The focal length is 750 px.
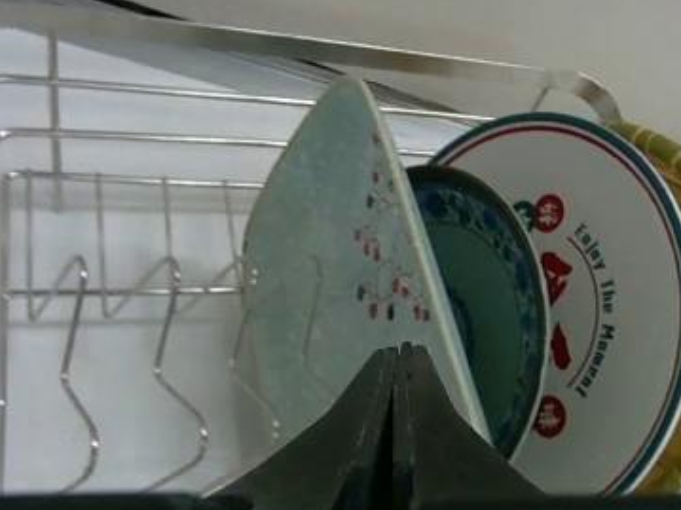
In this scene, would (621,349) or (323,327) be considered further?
(323,327)

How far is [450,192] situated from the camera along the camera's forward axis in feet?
0.991

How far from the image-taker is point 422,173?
0.311 meters

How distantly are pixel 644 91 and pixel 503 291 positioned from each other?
11.10 inches

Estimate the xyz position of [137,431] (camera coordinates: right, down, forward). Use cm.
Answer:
(-8.9, 7.8, 34.2)

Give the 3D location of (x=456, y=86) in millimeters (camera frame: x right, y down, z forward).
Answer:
(78, -114, 502)

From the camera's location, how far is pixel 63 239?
0.379 m

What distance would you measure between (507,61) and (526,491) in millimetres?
441

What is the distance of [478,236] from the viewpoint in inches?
11.64

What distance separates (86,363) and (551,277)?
210 mm

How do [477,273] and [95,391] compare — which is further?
[95,391]

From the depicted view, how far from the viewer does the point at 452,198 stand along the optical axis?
0.302 m

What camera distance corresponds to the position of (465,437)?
0.311ft

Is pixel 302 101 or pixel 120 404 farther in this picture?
pixel 302 101

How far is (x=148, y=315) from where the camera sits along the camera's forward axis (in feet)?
1.217

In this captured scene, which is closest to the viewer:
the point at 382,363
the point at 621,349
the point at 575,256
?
the point at 382,363

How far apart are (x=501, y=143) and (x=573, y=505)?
1.000ft

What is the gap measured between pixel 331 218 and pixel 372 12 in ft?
0.697

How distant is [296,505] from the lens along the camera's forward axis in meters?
0.075

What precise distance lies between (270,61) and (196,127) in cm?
7.7

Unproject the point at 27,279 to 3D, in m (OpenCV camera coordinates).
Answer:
(-0.143, 0.012, 0.362)

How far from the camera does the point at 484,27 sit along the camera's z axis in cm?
46.2

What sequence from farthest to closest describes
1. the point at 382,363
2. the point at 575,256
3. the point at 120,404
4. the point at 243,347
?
the point at 243,347 > the point at 120,404 > the point at 575,256 > the point at 382,363
